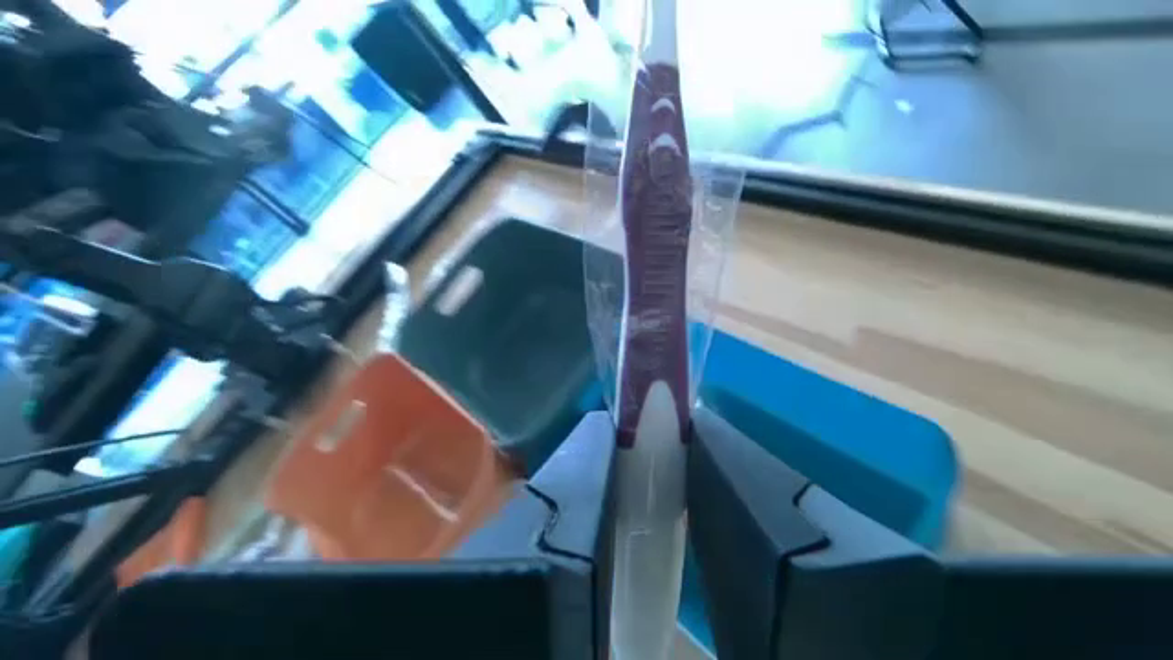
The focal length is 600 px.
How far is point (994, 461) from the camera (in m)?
0.283
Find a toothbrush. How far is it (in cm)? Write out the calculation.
Location: (653, 406)
Opposite edges: (623, 329), (685, 330)
Apparent size = √((685 − 623)² + (330 − 329)²) = 62 px
Physical size ≈ 1.0 cm
Distance from the camera = focal length × physical size / apparent size = 600 × 1.0 / 62 = 9.7 cm
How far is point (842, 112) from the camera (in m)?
1.743
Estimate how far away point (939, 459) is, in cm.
25.3
